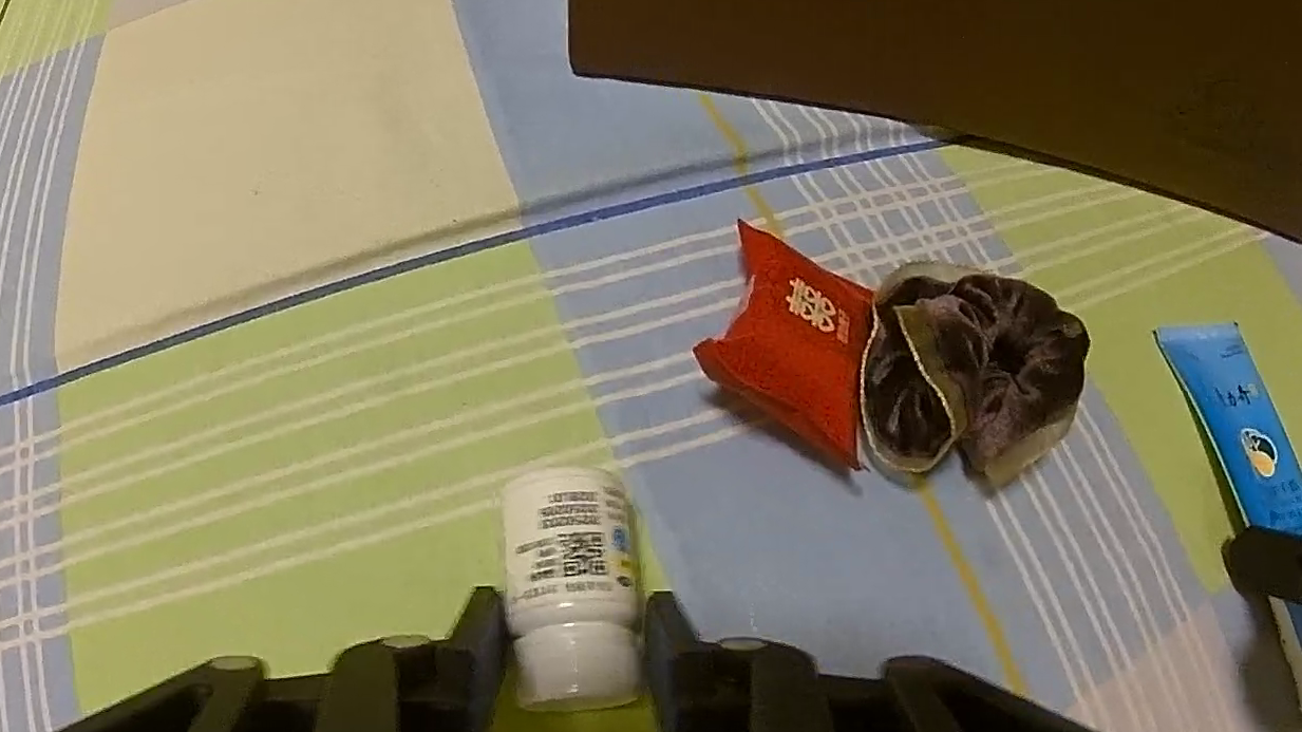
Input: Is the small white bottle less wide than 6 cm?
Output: Yes
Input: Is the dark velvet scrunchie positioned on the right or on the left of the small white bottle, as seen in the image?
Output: Right
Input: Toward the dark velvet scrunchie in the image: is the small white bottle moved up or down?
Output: Up
